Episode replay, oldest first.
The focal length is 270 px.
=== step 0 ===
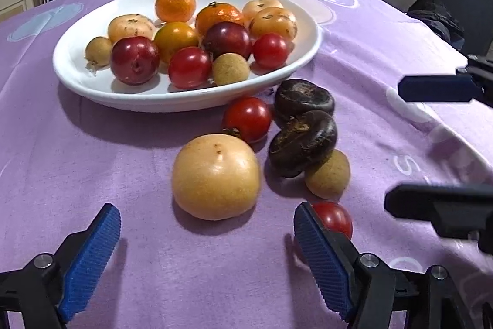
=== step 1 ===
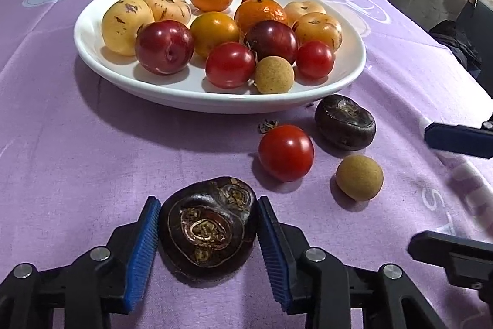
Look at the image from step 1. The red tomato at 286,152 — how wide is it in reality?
~1.2 inches
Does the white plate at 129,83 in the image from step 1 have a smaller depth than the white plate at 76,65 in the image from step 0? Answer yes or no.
yes
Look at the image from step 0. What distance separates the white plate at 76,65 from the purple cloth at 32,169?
~4.2 inches
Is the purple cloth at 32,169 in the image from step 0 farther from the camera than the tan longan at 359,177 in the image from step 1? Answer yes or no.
yes
